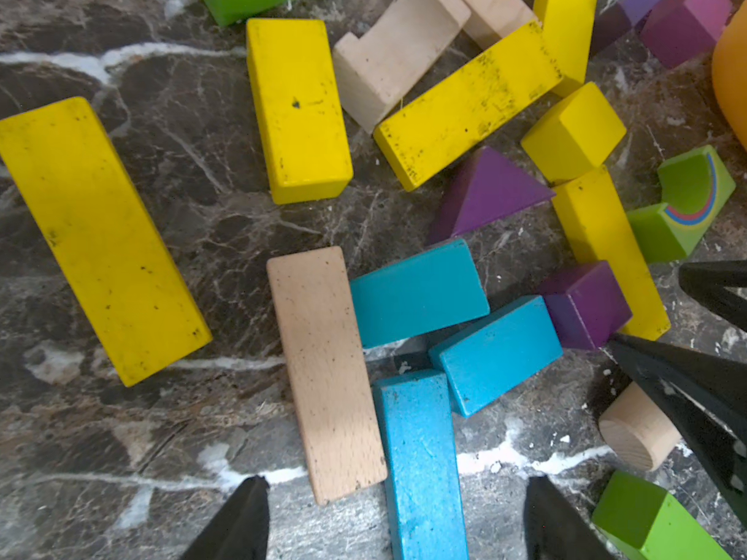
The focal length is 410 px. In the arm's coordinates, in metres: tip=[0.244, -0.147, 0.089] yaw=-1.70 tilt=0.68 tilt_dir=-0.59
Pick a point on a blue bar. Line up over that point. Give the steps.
Blue bar: pixel (430, 549)
Going straight down, the gripper lands at: (336, 429)
Gap right in the image ≈ 0.038 m
Gap up in the image ≈ -0.046 m
Image right, in the arm's axes = (cos(yaw), sin(yaw)) = (cos(-1.70), sin(-1.70)) = (-0.129, -0.992)
Image up, in the arm's axes = (-sin(yaw), cos(yaw)) = (0.992, -0.129)
Move = gap right · image right + gap up · image up = 0.038 · (-0.129, -0.992) + (-0.046) · (0.992, -0.129) = (-0.051, -0.032) m
Goal = tip + move = (0.244, -0.147) + (-0.051, -0.032) = (0.193, -0.179) m
Distance to move = √((-0.051)² + (-0.032)²) = 0.060 m
Lined up before the move (within 0.02 m)? 0.060 ≥ 0.02, so no
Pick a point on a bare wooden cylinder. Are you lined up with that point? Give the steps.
Bare wooden cylinder: pixel (639, 432)
Going straight down, the gripper lands at: (336, 429)
Gap right in the image ≈ 0.140 m
Gap up in the image ≈ -0.010 m
Image right, in the arm's axes = (cos(yaw), sin(yaw)) = (cos(-1.70), sin(-1.70)) = (-0.129, -0.992)
Image up, in the arm's axes = (-sin(yaw), cos(yaw)) = (0.992, -0.129)
Move = gap right · image right + gap up · image up = 0.140 · (-0.129, -0.992) + (-0.010) · (0.992, -0.129) = (-0.028, -0.138) m
Goal = tip + move = (0.244, -0.147) + (-0.028, -0.138) = (0.216, -0.285) m
Distance to move = √((-0.028)² + (-0.138)²) = 0.141 m
Lined up (within 0.02 m)? 0.141 ≥ 0.02, so no
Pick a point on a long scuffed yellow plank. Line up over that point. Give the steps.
Long scuffed yellow plank: pixel (54, 146)
Going straight down, the gripper lands at: (336, 429)
Gap right in the image ≈ -0.096 m
Gap up in the image ≈ 0.092 m
Image right, in the arm's axes = (cos(yaw), sin(yaw)) = (cos(-1.70), sin(-1.70)) = (-0.129, -0.992)
Image up, in the arm's axes = (-sin(yaw), cos(yaw)) = (0.992, -0.129)
Move = gap right · image right + gap up · image up = -0.096 · (-0.129, -0.992) + 0.092 · (0.992, -0.129) = (0.104, 0.083) m
Goal = tip + move = (0.244, -0.147) + (0.104, 0.083) = (0.348, -0.064) m
Distance to move = √(0.104² + 0.083²) = 0.133 m
Lined up before the move (within 0.02 m)? 0.133 ≥ 0.02, so no
